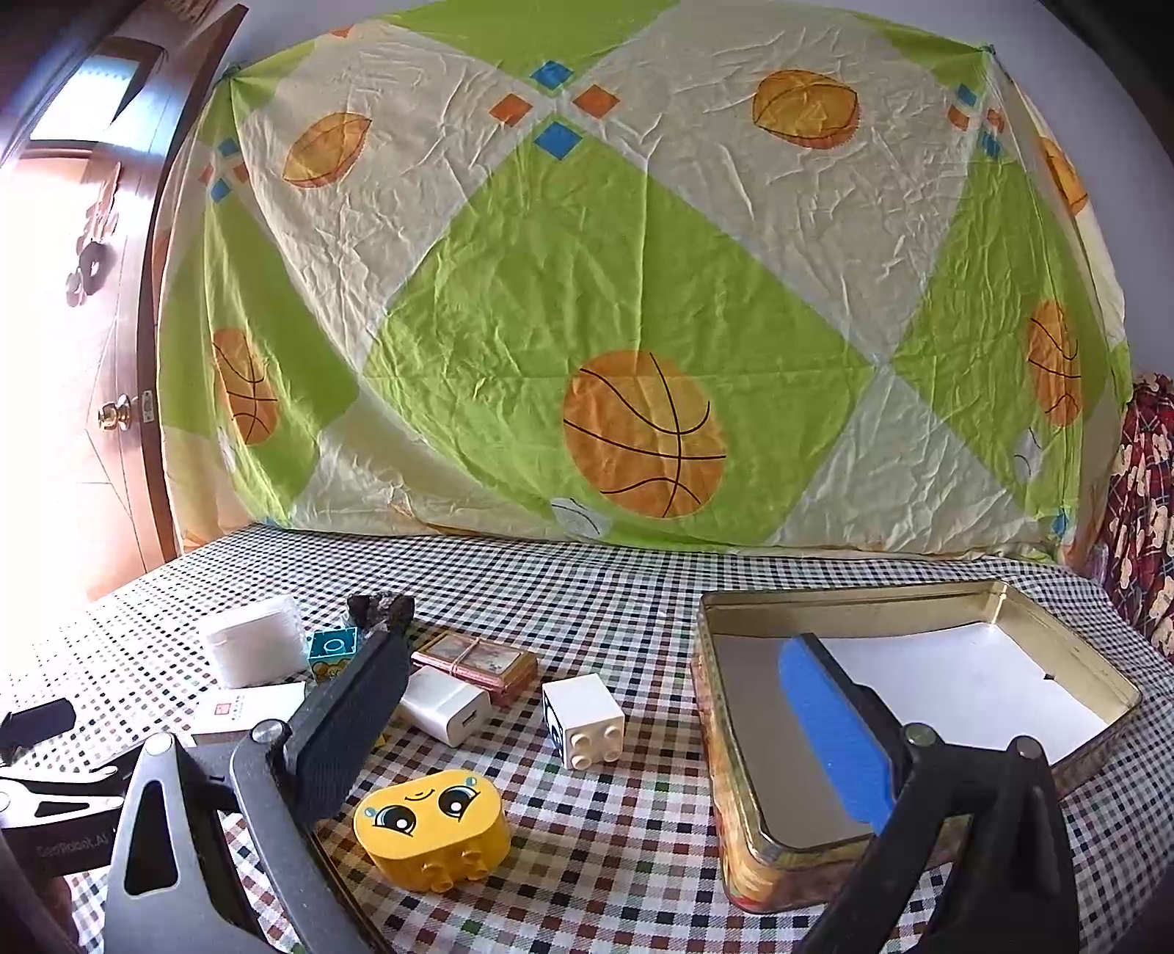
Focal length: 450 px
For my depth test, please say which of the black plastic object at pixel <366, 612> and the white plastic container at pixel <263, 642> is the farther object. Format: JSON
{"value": "black plastic object"}

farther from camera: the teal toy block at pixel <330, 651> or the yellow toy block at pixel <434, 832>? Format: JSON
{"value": "teal toy block"}

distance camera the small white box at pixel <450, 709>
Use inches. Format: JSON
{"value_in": 8.5}

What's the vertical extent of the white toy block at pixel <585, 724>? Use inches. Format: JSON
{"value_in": 1.2}

